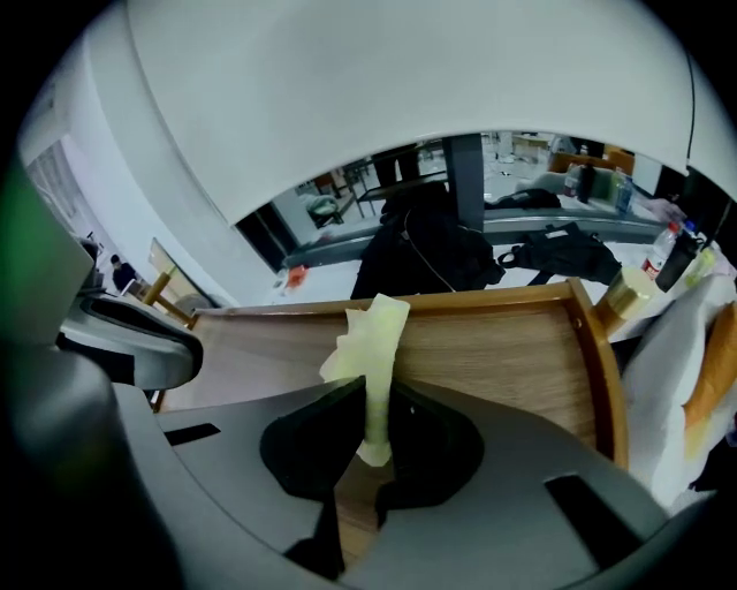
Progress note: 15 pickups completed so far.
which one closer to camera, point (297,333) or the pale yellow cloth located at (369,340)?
the pale yellow cloth located at (369,340)
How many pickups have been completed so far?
So far, 15 pickups have been completed.
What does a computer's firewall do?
Filters network traffic
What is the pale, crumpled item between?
The black gripper fingers
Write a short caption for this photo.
Gripper holding a pale, crumpled item
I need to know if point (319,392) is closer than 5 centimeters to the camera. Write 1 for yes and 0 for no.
0
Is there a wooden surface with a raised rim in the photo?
Yes, there is.
